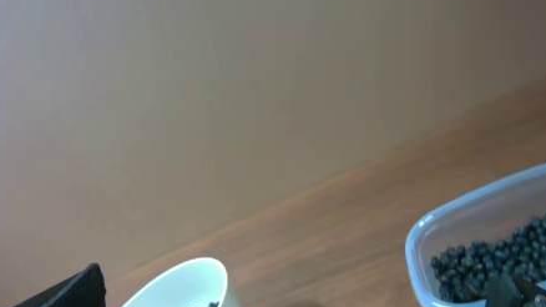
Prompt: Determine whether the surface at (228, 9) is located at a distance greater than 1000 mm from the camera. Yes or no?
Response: No.

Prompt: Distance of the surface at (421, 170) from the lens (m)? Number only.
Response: 0.541

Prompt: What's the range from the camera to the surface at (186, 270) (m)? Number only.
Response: 0.464

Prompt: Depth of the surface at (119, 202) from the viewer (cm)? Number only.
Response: 74.6

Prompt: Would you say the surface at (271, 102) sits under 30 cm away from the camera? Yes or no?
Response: No.

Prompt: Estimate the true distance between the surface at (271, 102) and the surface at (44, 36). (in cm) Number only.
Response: 35.4

